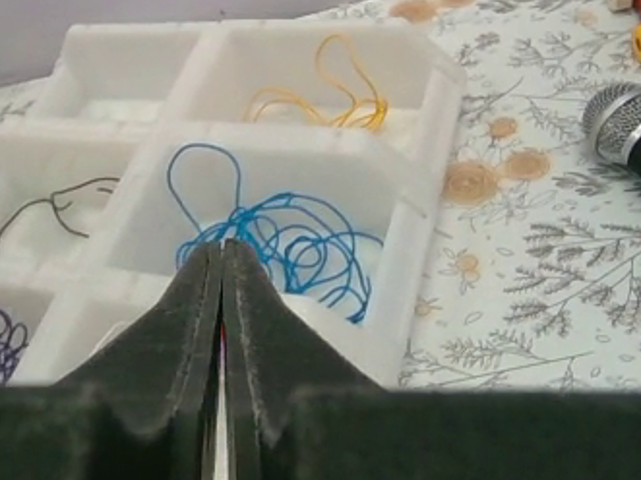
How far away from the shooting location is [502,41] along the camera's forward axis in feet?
1.986

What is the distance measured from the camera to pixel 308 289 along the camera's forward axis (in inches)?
19.30

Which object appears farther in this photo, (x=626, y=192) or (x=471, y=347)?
(x=626, y=192)

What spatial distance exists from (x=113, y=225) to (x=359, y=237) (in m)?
0.157

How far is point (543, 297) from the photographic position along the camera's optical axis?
464 mm

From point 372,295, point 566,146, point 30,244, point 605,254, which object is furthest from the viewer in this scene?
point 30,244

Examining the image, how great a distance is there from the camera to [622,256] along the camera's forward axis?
0.470 m

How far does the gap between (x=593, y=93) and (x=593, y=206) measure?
10.3 centimetres

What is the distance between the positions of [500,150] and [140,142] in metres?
0.247

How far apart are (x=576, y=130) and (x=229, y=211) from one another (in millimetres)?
243

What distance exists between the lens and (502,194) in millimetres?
515

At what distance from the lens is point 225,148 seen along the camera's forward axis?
480 millimetres

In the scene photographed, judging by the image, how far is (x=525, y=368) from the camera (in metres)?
0.438

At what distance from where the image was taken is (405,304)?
1.436ft

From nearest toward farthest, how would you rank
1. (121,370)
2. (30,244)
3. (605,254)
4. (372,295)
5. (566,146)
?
1. (121,370)
2. (372,295)
3. (605,254)
4. (566,146)
5. (30,244)

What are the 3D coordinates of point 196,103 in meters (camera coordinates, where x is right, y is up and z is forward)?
(-0.087, 0.096, 0.524)

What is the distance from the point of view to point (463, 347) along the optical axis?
0.453m

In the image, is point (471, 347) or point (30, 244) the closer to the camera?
point (471, 347)

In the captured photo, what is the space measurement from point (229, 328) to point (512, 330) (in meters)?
0.376

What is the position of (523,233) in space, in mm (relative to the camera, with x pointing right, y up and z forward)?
(125, 5, 493)

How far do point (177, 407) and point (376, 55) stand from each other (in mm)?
494

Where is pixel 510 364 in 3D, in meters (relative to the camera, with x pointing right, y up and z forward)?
(0.103, -0.067, 0.442)

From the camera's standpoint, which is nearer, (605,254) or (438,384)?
(438,384)
